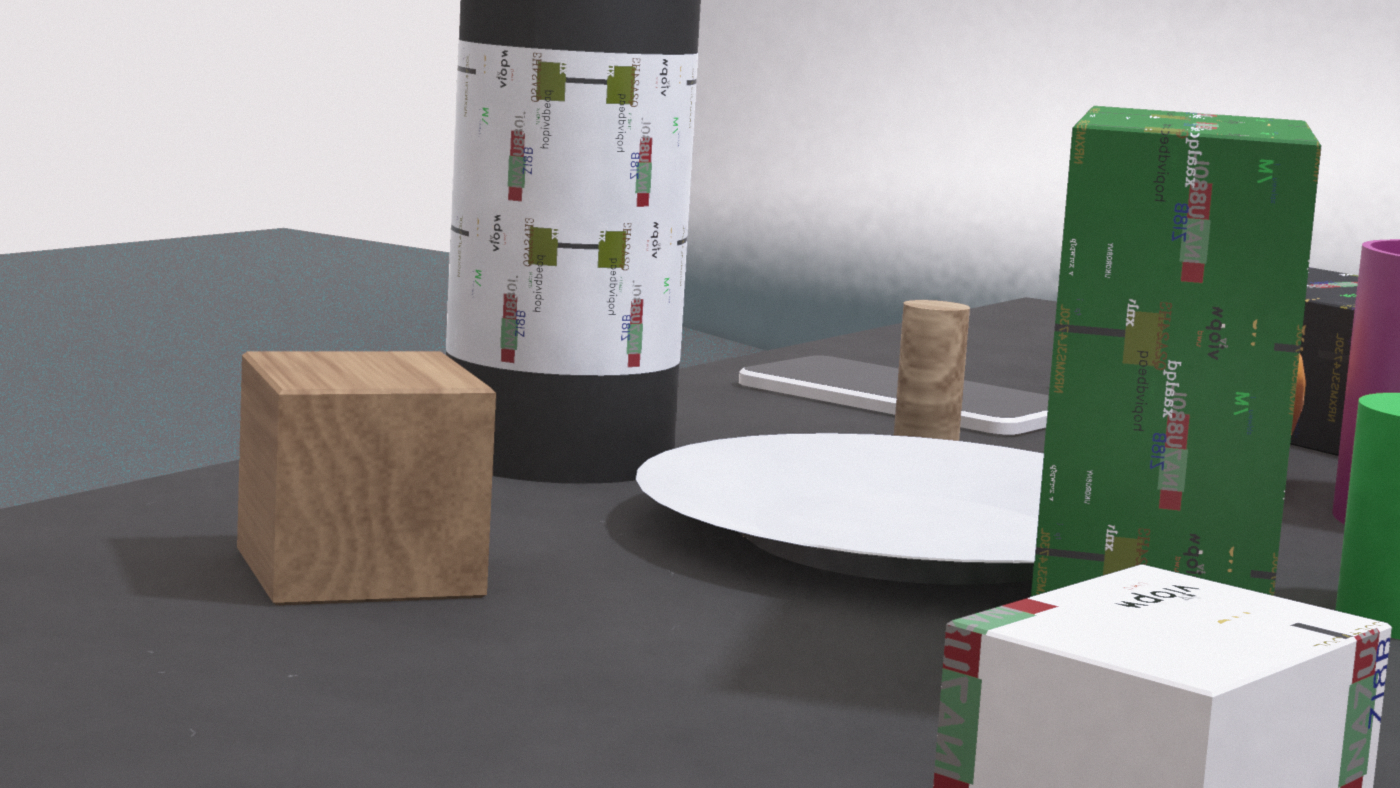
Comparing how far the cylinder at pixel (x=931, y=369) and the block at pixel (x=364, y=476) are from the camera, the nearer is the block.
The estimated depth of the plate at pixel (x=864, y=502) from the camera is 851 mm.
Of pixel (x=485, y=371) and pixel (x=1122, y=168), the one sitting further away is pixel (x=485, y=371).
The camera is separated from pixel (x=1382, y=629) by 533 mm.
Seen from the camera, pixel (x=1060, y=168) lies at a depth of 4559 mm.
Of pixel (x=1030, y=553) and pixel (x=515, y=749), the one with the larger depth is pixel (x=1030, y=553).
